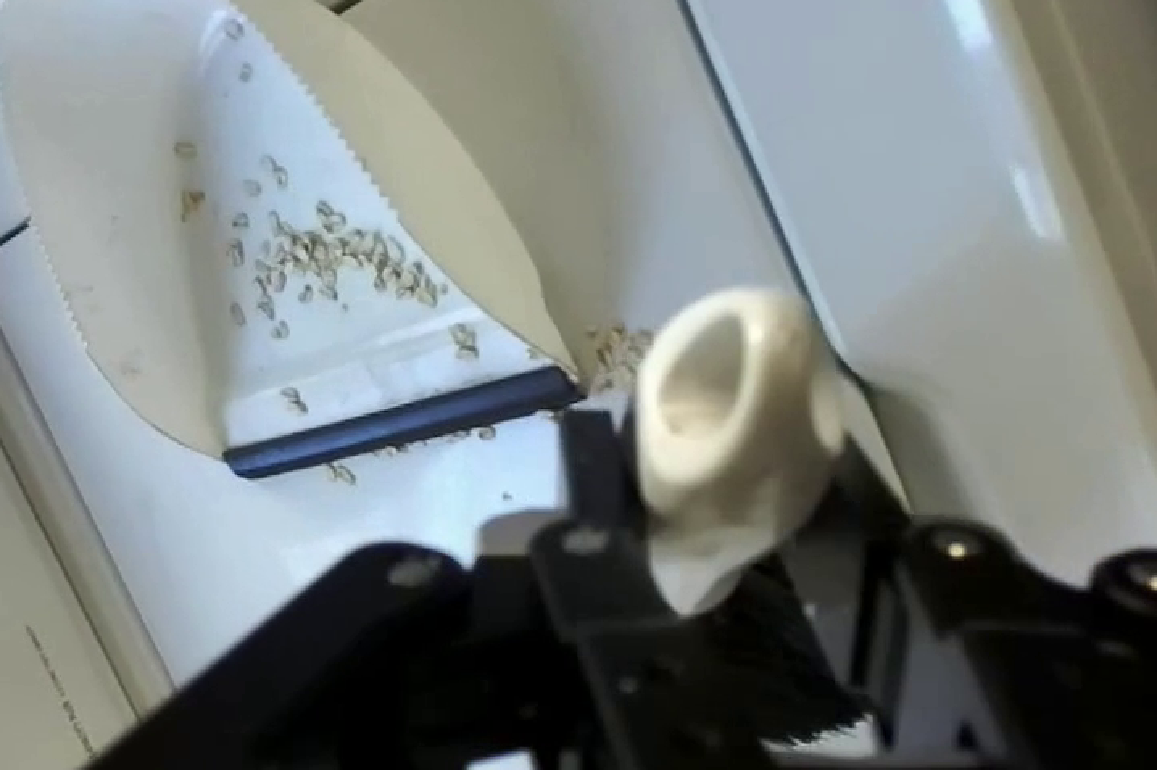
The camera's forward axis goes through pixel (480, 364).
Identify the white dustpan and give its position relative to the camera as x, y, z in centimetres, using the axes x right, y down, z forward. Answer: -11.4, -10.5, 48.4
If the camera's axes are x right, y down, z forward, what are the coordinates of the white handle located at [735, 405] relative to the camera, in centimetres? Answer: 3.1, 0.5, 14.8
